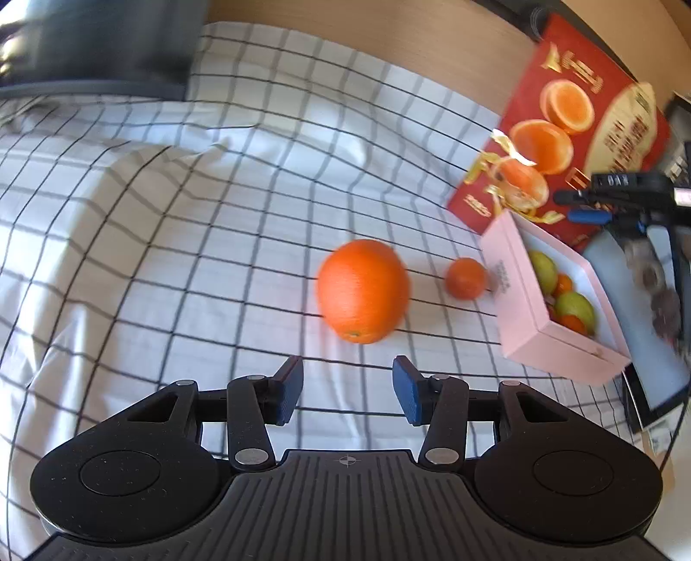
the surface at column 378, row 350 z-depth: 0.257 meters
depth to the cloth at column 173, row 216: 0.269 meters
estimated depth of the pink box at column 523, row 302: 0.299 meters
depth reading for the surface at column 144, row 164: 0.255 meters
